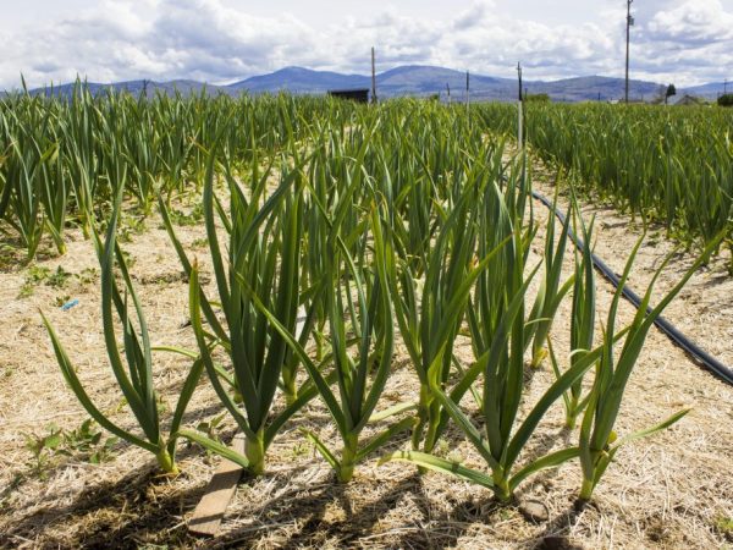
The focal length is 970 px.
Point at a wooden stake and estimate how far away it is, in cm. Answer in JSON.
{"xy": [218, 494], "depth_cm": 156.8}
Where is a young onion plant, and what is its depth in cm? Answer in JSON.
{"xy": [240, 298], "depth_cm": 147.4}
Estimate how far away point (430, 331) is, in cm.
153.1
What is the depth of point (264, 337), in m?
1.54
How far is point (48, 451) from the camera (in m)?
1.73
